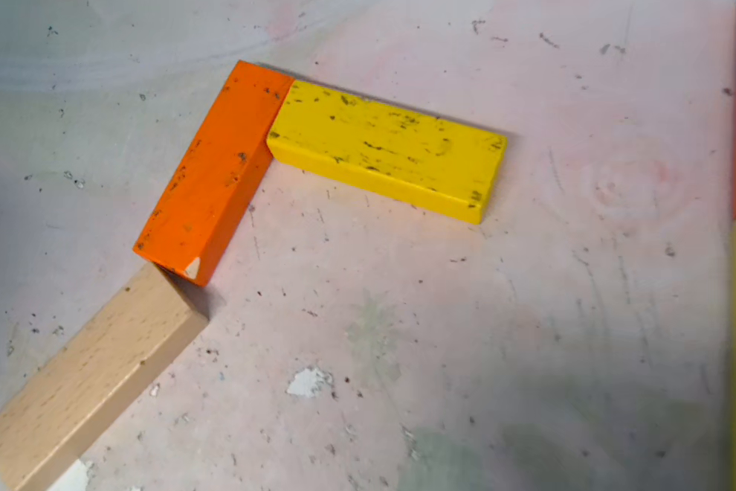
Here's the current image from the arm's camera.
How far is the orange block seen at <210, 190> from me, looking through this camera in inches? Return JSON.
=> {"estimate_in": 7.9}
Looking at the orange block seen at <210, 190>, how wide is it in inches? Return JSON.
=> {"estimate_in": 1.2}
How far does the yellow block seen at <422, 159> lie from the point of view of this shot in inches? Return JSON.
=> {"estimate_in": 7.4}
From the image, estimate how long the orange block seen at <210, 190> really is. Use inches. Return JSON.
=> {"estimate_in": 3.5}
